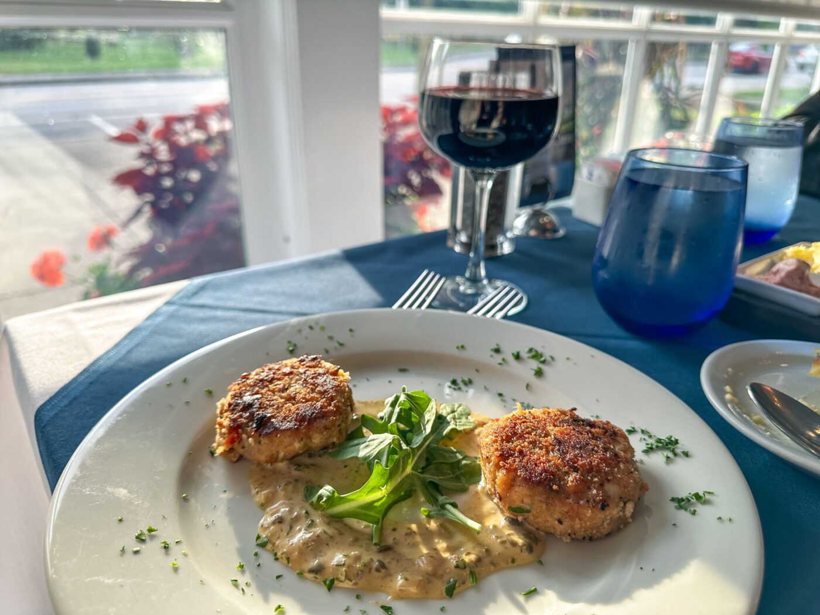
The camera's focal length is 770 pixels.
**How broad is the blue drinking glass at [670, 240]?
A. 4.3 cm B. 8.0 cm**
B

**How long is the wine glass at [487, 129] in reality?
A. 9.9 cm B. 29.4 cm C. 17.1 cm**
C

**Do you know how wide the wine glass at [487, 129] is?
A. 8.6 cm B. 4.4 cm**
A

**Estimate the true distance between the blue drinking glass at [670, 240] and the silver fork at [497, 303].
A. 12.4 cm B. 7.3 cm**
A

